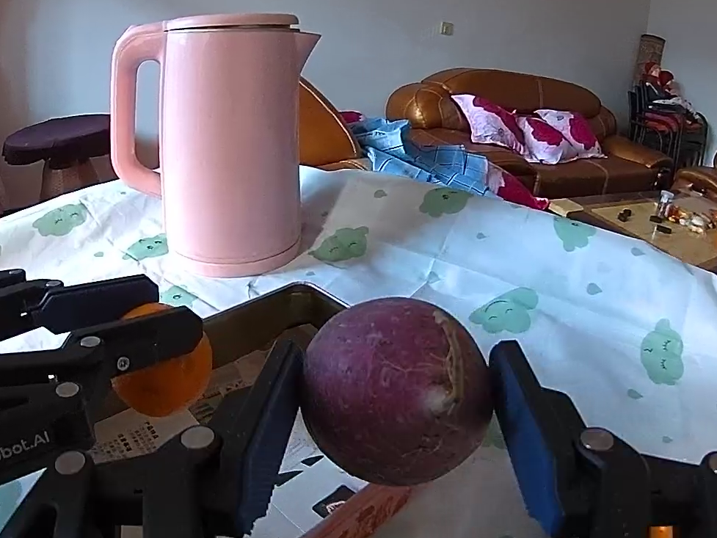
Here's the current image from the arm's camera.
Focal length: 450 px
Depth of the purple fruit from the viewer? In inches, please. Answer: 3.7 inches
open gripper how much for the purple fruit? In inches, please. Answer: 1.8 inches
